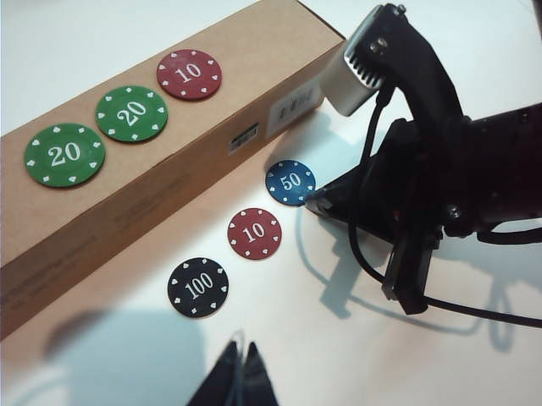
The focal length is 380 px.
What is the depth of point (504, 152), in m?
0.180
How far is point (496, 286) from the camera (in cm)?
28.5
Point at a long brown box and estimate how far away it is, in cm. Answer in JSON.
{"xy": [128, 168], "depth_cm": 20.5}
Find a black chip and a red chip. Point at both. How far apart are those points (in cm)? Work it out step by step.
Black chip: at (199, 287), depth ≈ 24.8 cm
Red chip: at (254, 233), depth ≈ 27.0 cm
Gap in the image plane ≈ 4.8 cm
Depth gap = 27.0 - 24.8 = 2.2 cm
Distance = sqrt(gap in the image plane^2 + depth gap^2) = sqrt(4.8^2 + 2.2^2) = 5.3 cm
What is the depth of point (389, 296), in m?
0.188
